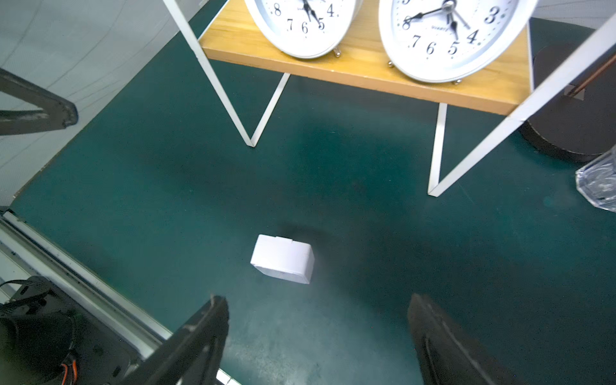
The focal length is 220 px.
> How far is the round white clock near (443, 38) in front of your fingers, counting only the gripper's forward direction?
12.6 centimeters.
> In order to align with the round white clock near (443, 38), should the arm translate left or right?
Right.
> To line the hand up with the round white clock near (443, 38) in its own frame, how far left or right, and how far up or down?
9.1 centimeters to the right, 11.0 centimeters up.
